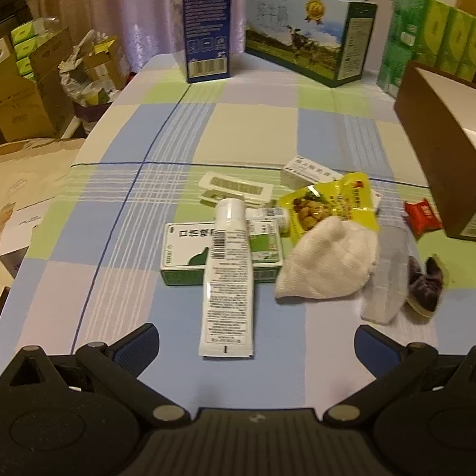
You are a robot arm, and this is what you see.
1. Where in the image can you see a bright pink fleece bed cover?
The camera can't see the bright pink fleece bed cover from here.
2. Where in the image do you see a green box, and how far from the camera (in mm)?
(184, 257), 273 millimetres
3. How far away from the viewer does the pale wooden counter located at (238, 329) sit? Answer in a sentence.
I don't see the pale wooden counter anywhere in the frame.
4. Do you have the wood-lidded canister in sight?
No
5. How far from the camera would you say the white tube located at (227, 277) is? Tell me briefly.
Close to 260 millimetres.
